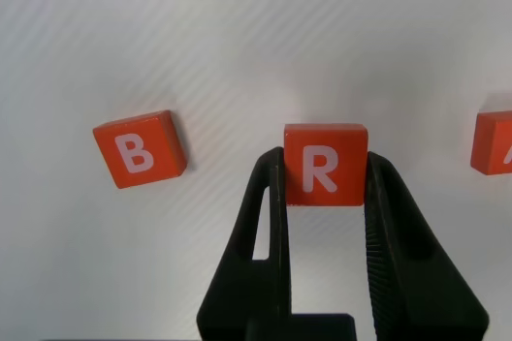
The block at x=325, y=146 — how wide is it in reality? I need it in metres. Roughly is fine. Answer: 0.03 m
Tell me how far into the scene the block at x=325, y=146 sits, measured from the camera. I need it in metres. Roughly is fine. Answer: 0.12 m
